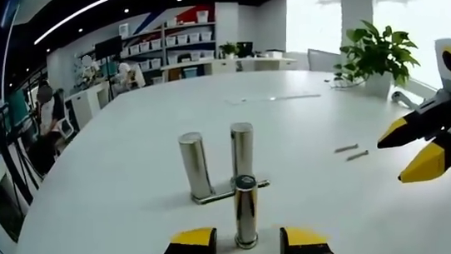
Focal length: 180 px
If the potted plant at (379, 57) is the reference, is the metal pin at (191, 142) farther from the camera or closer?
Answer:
closer
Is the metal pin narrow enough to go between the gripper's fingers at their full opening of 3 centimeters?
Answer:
yes
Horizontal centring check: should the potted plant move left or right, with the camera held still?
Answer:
left
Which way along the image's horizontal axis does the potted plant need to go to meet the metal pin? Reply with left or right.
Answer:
left
